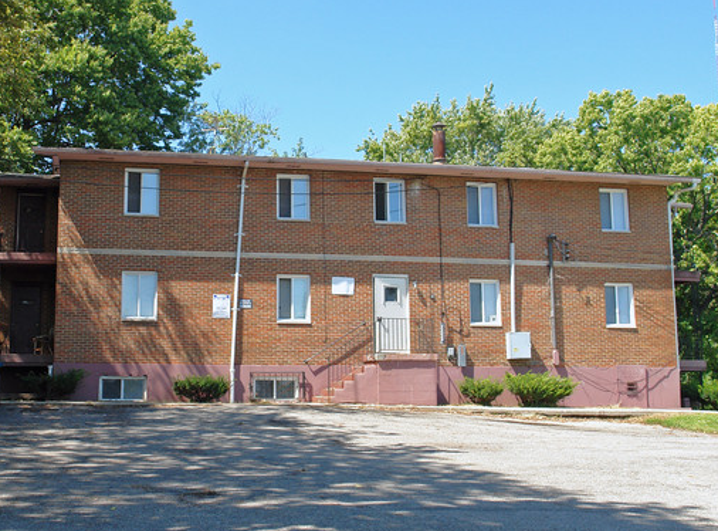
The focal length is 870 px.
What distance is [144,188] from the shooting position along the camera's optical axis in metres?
24.0

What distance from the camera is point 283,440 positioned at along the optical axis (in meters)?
14.2

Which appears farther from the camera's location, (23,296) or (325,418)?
(23,296)

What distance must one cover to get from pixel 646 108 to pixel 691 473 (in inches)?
1062

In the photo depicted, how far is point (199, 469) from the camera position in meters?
11.0

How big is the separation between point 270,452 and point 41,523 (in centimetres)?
545

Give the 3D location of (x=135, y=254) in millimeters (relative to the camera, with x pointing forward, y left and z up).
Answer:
(23558, 6075, 289)

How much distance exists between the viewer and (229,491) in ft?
30.8

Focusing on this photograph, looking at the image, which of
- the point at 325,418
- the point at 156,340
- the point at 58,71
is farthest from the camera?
the point at 58,71

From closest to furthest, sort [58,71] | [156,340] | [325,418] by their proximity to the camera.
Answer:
[325,418] → [156,340] → [58,71]

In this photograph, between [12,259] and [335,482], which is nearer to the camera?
[335,482]

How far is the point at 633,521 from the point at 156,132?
30095mm

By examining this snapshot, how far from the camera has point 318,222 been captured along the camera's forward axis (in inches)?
976

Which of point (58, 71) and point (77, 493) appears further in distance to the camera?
point (58, 71)

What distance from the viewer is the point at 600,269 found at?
26.6m

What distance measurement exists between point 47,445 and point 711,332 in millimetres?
29809

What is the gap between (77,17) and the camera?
107 feet

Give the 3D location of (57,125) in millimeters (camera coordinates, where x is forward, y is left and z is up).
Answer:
(33226, 11577, 5366)

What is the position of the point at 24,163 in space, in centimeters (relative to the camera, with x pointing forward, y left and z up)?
(2996, 1158, 351)

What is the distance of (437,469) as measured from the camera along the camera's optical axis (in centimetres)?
1157

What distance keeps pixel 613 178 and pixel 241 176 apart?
36.2ft

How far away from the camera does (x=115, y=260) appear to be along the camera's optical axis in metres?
23.5

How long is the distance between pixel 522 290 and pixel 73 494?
1868 centimetres
